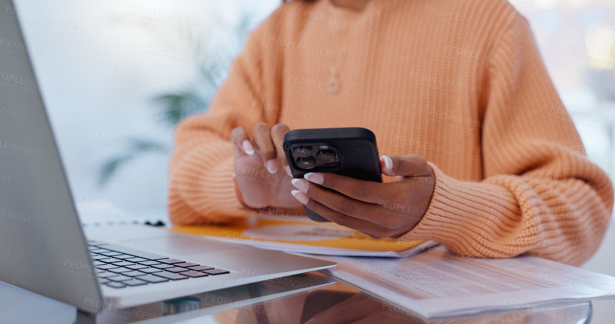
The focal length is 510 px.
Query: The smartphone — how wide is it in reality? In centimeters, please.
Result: 7.9 centimetres
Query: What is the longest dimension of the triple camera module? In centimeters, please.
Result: It comes to about 4.0 centimetres.
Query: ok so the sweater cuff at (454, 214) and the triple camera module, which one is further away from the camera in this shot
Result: The sweater cuff lies farther out.
